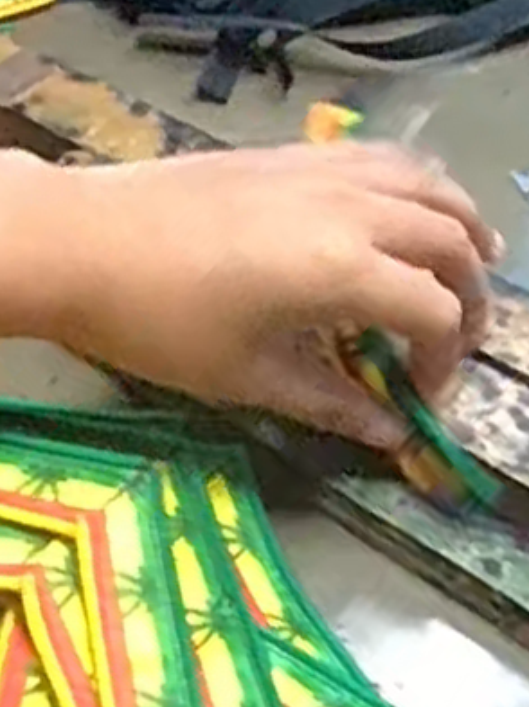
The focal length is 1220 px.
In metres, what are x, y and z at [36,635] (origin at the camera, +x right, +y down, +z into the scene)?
(-0.059, 0.074, 0.320)

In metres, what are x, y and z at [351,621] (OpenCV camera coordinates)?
(0.027, 0.084, 0.382)

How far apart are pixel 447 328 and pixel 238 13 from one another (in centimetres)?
30.3

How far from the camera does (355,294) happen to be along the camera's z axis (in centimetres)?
33.3

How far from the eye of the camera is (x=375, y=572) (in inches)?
15.48

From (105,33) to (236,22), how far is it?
0.064 m

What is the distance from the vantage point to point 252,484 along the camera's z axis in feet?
1.302

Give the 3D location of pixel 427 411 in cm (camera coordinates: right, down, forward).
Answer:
(5.1, 1.8, 38.2)

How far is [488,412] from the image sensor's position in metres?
0.393

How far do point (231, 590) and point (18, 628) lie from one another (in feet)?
0.202

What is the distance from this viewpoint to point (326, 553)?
1.291 ft

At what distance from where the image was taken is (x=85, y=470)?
343mm

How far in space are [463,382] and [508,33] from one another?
0.273 metres

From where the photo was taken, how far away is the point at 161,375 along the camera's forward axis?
334mm

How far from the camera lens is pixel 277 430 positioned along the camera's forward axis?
40.9 centimetres

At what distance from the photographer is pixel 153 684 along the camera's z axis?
1.023 ft

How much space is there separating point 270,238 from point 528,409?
0.394ft
